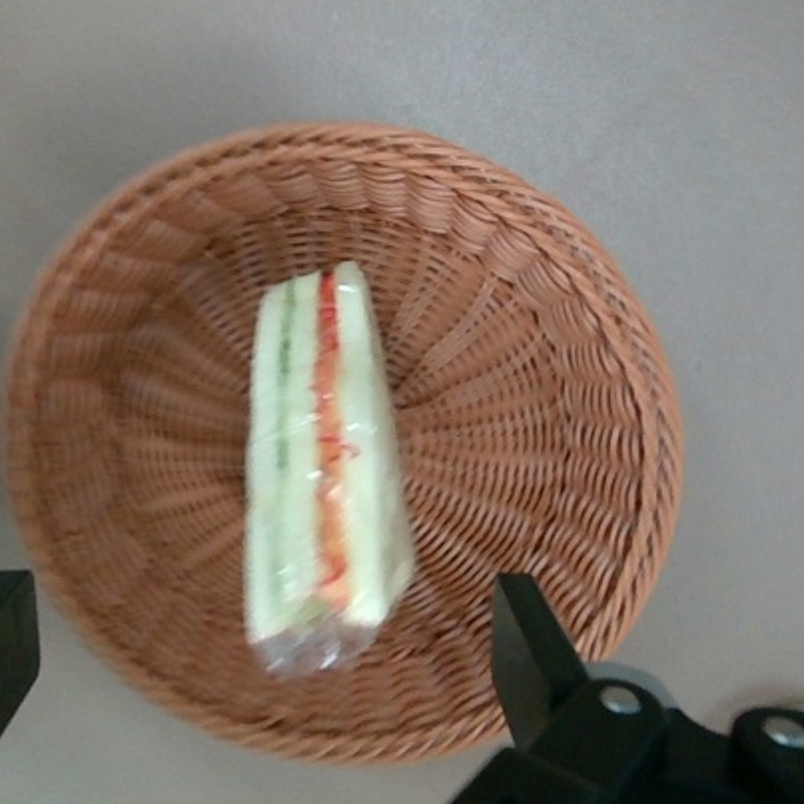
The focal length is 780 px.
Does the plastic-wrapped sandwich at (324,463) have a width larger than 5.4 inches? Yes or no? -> No.
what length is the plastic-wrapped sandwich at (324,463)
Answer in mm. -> 154 millimeters.
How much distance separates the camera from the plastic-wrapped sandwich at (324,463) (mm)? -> 284 millimeters.
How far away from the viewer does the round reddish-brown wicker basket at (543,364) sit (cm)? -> 34.9 centimeters.
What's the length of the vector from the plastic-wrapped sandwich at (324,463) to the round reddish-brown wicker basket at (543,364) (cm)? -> 12.3 centimeters.
